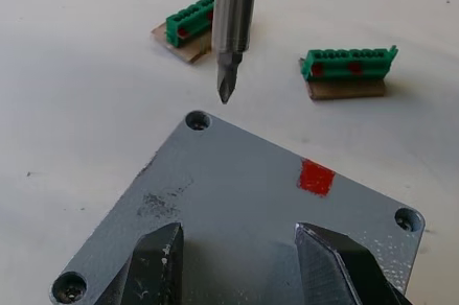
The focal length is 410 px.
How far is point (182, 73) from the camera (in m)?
0.216
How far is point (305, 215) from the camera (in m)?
0.113
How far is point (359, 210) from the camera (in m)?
0.115
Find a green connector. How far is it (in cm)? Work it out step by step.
Location: (186, 24)
Edge pixels: (185, 8), (199, 34)
Size in the image = sqrt((199 - 185)^2 + (34 - 8)^2) = 30 px
True size: about 1.5 cm
Distance = focal length * true size / size in the image = 410 * 1.5 / 30 = 20.5 cm
